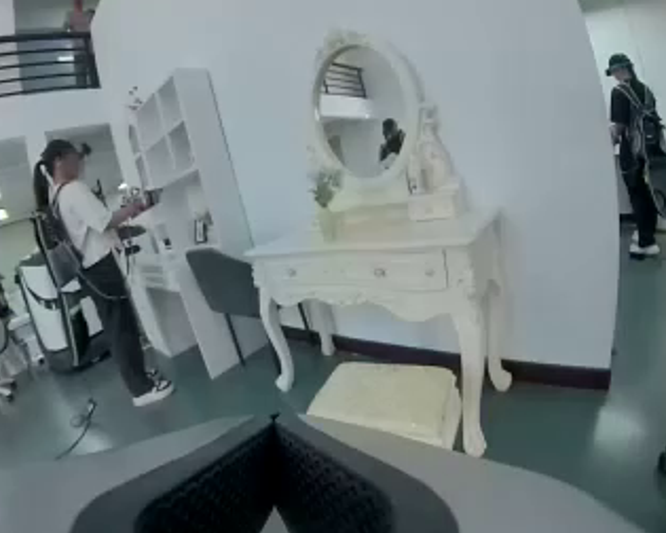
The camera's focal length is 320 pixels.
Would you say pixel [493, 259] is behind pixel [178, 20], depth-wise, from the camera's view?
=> No.
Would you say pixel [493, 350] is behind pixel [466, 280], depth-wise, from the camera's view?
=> Yes.
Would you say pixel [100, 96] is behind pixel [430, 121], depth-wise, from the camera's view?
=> Yes.
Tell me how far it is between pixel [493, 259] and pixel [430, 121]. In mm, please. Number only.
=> 575
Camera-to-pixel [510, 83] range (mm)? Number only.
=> 988
